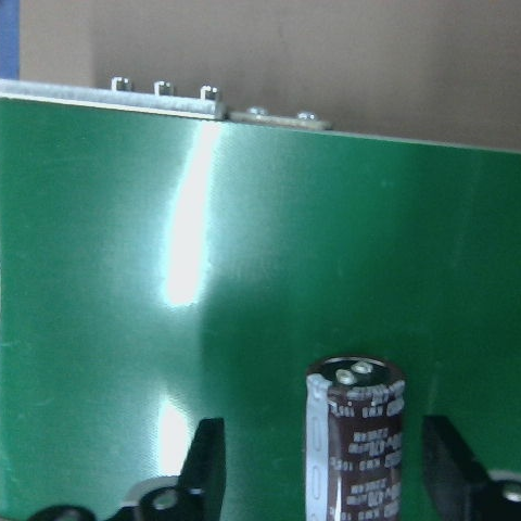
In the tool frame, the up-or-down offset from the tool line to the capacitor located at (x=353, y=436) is 5 millimeters up.
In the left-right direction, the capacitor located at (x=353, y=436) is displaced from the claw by 9 millimeters right.
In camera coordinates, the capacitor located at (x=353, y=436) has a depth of 152 millimeters.
